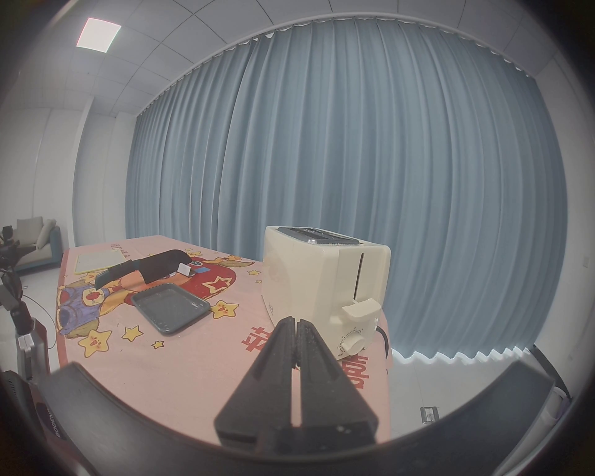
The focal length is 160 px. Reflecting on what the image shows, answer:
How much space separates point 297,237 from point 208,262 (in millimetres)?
433

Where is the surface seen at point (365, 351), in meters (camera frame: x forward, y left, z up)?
(0.199, -0.103, -0.171)

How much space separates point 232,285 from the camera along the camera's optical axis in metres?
0.377

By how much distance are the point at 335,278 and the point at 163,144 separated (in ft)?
8.495

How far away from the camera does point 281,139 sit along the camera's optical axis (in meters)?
1.003

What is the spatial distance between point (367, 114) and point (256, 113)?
0.807 m

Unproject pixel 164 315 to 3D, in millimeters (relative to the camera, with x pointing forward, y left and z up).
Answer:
(211, 229, -135)

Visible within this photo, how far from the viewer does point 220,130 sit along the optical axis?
3.847 feet

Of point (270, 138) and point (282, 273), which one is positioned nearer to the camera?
point (282, 273)

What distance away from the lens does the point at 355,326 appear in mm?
173

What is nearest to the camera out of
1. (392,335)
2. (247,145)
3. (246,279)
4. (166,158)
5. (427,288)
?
(246,279)

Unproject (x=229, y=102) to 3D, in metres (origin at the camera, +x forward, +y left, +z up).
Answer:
(1.092, 0.596, 1.198)

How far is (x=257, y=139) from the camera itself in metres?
1.077

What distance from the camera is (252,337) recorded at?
21.8cm

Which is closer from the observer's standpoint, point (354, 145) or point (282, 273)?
point (282, 273)

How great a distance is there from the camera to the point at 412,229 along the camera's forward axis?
79.5 cm

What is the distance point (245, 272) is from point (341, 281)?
376 millimetres

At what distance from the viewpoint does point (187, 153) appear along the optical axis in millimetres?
1351

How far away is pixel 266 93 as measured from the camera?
3.294ft

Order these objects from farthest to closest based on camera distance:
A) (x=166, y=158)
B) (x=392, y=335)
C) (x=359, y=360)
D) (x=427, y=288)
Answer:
(x=166, y=158), (x=392, y=335), (x=427, y=288), (x=359, y=360)

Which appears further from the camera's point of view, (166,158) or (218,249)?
(166,158)

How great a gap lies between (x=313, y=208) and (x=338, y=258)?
848 millimetres

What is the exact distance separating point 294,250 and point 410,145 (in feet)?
3.333
